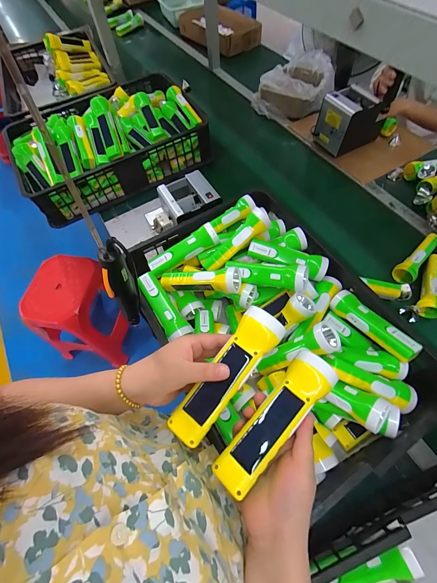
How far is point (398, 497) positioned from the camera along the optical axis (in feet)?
1.596

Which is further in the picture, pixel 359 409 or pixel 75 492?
pixel 359 409

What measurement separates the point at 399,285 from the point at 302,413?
53.3 cm

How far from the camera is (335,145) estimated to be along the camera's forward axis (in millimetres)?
944

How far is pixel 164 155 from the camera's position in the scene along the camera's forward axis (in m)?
0.899

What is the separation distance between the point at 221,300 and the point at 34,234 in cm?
218.9

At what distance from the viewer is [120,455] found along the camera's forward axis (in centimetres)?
23.5

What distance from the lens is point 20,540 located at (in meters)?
0.164

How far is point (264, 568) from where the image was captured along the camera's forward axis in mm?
252

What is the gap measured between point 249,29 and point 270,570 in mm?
1827

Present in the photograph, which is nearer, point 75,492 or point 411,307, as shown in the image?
point 75,492

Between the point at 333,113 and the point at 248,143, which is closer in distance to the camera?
the point at 333,113

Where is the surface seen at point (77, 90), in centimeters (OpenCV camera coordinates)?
(-53.4, -76.3, 104.7)

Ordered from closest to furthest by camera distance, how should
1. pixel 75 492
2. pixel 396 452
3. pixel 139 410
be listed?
pixel 75 492
pixel 139 410
pixel 396 452

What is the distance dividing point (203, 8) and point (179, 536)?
2099 mm

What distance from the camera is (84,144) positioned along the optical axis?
2.740ft

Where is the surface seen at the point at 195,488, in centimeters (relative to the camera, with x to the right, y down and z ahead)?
(-2.2, 19.0, 26.7)

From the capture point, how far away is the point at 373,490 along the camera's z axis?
517mm

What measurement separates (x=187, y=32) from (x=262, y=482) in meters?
2.042

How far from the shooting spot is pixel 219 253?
1.957 ft

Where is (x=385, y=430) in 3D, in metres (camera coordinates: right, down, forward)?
(0.279, 0.231, 0.460)

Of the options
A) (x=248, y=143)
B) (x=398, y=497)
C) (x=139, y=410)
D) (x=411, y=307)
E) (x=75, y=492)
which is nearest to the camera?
(x=75, y=492)

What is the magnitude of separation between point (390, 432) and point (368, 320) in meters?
0.195
